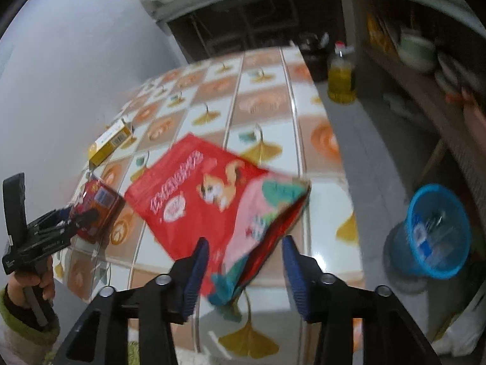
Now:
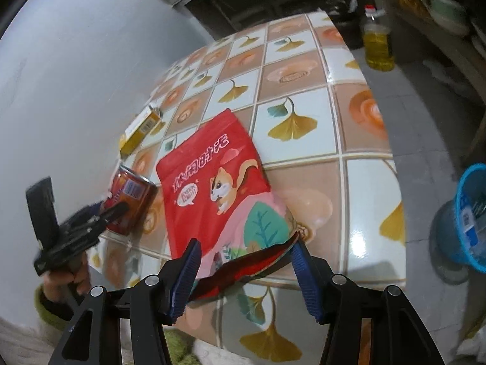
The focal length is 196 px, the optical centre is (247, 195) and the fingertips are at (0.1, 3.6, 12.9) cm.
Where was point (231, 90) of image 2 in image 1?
[204, 115]
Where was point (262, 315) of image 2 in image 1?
[238, 314]
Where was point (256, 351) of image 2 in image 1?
[234, 349]
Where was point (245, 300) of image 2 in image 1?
[221, 302]
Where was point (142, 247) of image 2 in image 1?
[112, 257]
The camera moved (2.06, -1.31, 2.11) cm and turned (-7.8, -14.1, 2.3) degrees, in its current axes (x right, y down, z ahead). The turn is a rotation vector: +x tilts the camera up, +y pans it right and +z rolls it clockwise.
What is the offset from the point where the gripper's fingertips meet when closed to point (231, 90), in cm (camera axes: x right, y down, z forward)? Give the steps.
Same point in image 1: (204, 115)
Lens distortion: too large to triangulate
Depth by eye ≈ 27.5 cm
Right of the camera ≈ -2.5 cm
Down from the camera ≈ -16.4 cm
Offset = (right, down, depth) - fingertips = (-2.5, -16.4, 27.5) - (0.1, 3.6, 12.9) = (-2.6, -20.0, 14.6) cm
Is that point where the fingertips would close? no
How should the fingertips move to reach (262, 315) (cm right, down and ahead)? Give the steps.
Same point in image 1: (238, 314)
Lens distortion: noticeable, but triangulation still works here
Corrected for the turn = (238, 314) rotated by (7.8, 14.1, -2.3) degrees = (290, 281)
Disparity in y = 281 - 315 = -34 px
Pixels from centre = 281 - 195 = 86 px
Depth = (focal length · move down - pixels from centre · move ahead) / disparity = (196 · (-1.31) - 86 · 2.11) / (-34) = (-256.76 - 181.46) / (-34) = -438.22 / (-34) = 12.9 cm
Right of the camera ≈ 1.2 cm
Down from the camera ≈ 9.2 cm
Offset = (right, down, depth) - fingertips = (1.2, 9.2, 12.9) - (0.1, 3.6, 12.9) = (1.1, 5.6, 0.0) cm
Is that point where the fingertips would close? no
